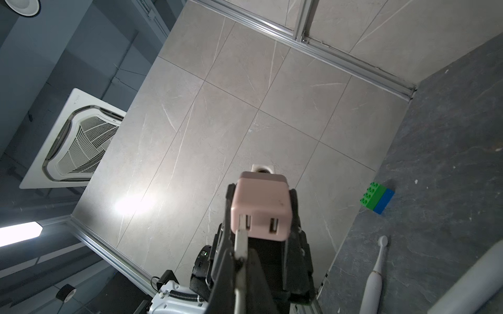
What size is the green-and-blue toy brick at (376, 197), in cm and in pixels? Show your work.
True size ≈ 6.5 cm
Opposite edges: (369, 209), (384, 186)
Apparent size = √((384 − 369)² + (209 − 186)²) = 27 px
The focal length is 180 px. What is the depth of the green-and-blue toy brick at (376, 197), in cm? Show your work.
Depth = focal length × true size / apparent size = 180 × 6.5 / 27 = 43.3 cm
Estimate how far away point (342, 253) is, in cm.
51.0
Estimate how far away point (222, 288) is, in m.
0.062
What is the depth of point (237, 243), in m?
0.086
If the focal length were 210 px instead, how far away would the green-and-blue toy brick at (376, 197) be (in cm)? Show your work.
Depth = focal length × true size / apparent size = 210 × 6.5 / 27 = 50.6 cm
